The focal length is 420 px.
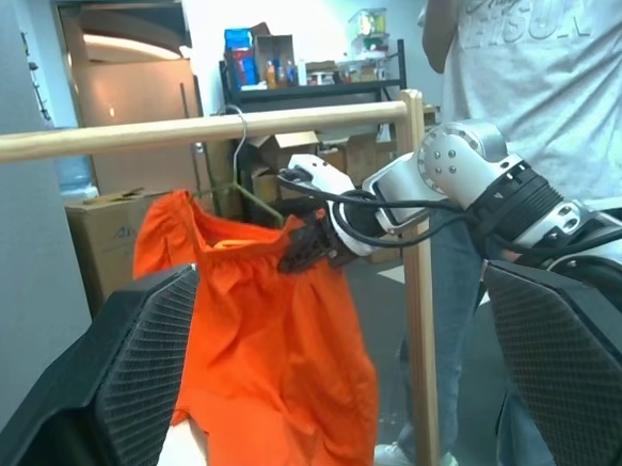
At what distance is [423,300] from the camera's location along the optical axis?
55.5cm

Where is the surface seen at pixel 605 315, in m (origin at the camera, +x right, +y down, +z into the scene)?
(0.051, 0.014, 0.071)

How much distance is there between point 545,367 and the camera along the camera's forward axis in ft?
0.258

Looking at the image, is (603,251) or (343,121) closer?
(603,251)

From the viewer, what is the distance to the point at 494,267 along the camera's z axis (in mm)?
105

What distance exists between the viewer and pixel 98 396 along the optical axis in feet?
0.195

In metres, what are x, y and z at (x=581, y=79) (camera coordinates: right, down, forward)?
(0.478, -0.272, 0.738)

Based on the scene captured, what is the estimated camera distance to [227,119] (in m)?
0.479

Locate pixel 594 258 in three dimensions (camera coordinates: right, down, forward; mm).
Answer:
(187, 17, 274)

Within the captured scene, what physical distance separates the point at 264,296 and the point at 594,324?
1.333ft

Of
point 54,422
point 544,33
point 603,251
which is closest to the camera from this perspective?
point 54,422

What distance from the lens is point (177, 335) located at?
8.8 centimetres

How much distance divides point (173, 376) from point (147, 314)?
1.8 cm

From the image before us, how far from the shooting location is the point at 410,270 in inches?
21.69

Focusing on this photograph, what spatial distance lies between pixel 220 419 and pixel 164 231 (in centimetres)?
20.8

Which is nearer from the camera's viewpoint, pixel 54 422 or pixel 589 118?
pixel 54 422

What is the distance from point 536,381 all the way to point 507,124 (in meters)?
0.804

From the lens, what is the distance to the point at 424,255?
1.753ft

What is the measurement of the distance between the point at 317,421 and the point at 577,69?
72.0 centimetres

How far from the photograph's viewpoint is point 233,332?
1.502ft

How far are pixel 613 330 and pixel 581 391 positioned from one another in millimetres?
12

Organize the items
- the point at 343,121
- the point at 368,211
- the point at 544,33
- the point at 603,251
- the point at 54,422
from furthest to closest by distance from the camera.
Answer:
1. the point at 544,33
2. the point at 343,121
3. the point at 368,211
4. the point at 603,251
5. the point at 54,422
